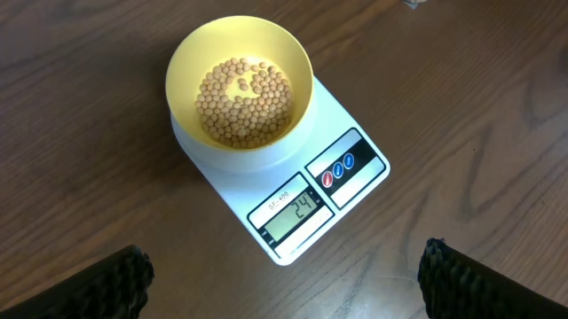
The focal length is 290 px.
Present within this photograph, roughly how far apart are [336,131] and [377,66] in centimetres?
10.7

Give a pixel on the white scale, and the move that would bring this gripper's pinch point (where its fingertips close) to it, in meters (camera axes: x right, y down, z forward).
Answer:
(356,168), offset (0.071, -0.024, 0.195)

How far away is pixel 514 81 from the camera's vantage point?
1.128 feet

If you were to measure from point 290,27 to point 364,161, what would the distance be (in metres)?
0.183

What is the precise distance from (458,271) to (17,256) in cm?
36.3

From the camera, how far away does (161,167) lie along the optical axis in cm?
29.7

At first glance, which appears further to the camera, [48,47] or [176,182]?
[48,47]

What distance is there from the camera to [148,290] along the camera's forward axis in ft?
0.889

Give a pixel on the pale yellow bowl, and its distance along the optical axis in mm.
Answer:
(240,84), 274 mm

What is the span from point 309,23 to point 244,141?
18.2 centimetres

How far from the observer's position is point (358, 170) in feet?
0.954

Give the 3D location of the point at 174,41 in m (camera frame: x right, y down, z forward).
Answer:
(-0.128, -0.136, 0.329)

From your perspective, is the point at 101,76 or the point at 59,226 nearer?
the point at 59,226

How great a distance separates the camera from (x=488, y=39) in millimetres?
355

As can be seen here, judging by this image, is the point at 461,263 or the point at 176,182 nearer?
the point at 461,263

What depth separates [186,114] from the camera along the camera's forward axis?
23.9 centimetres

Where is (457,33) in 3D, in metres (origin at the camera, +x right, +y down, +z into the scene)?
(0.212, -0.157, 0.354)

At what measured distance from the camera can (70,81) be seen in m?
0.311

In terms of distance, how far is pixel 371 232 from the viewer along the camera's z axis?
0.295 meters
